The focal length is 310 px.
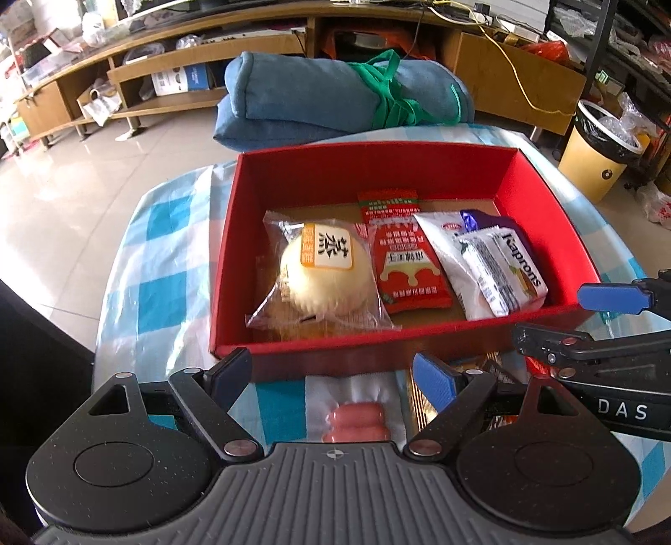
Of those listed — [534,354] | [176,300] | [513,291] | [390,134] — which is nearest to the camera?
[534,354]

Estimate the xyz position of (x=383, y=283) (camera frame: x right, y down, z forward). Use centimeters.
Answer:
(3.7, 0.1, 23.8)

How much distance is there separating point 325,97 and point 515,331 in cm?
32.0

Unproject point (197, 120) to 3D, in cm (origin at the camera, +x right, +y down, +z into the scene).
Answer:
(-46.0, -54.4, 88.4)

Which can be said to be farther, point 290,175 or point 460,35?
point 460,35

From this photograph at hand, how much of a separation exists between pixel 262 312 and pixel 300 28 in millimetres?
792

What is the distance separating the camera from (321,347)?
0.157 meters

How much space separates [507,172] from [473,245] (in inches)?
5.39

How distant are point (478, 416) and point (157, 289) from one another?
27.0 cm

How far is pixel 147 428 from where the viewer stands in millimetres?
58

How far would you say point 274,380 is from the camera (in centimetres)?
20.7

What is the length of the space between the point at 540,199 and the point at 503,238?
0.232 ft

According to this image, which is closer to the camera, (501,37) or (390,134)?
(390,134)

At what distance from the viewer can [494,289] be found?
0.644 ft

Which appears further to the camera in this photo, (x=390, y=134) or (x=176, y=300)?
(x=390, y=134)

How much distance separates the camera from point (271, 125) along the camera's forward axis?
0.323 metres

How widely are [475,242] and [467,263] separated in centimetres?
1.6

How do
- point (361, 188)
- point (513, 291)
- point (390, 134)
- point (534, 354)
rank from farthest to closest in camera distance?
point (390, 134) > point (361, 188) > point (513, 291) > point (534, 354)

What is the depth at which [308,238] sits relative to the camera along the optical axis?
0.590ft

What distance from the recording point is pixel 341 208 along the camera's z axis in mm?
292

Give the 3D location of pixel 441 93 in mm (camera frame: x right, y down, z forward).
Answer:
(150, -265, 364)

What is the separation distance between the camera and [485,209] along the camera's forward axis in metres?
0.292

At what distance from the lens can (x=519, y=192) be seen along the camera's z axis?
10.34 inches
